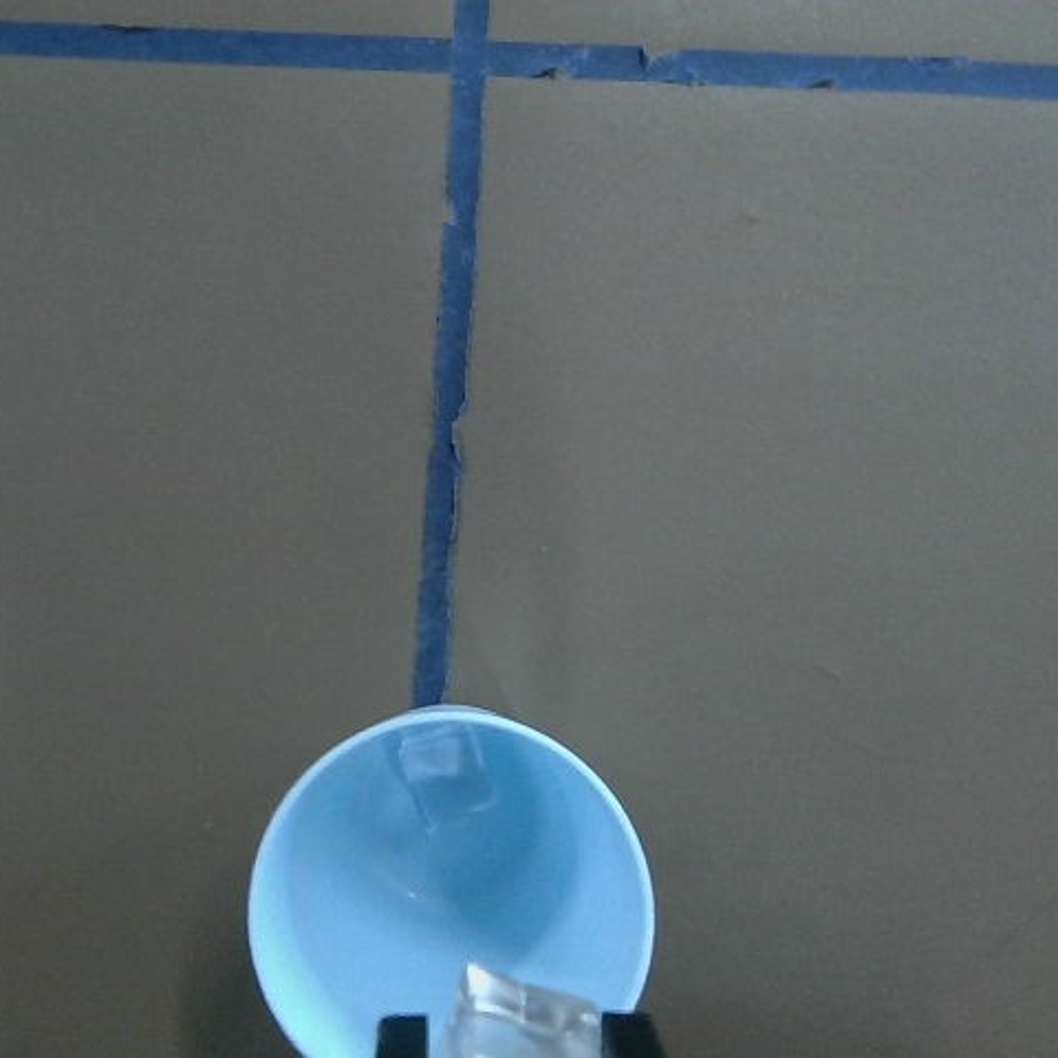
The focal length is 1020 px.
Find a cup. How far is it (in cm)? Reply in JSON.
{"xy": [448, 838], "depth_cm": 27.0}
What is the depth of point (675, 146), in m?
0.279
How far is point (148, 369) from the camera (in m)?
0.282
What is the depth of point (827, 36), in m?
0.279
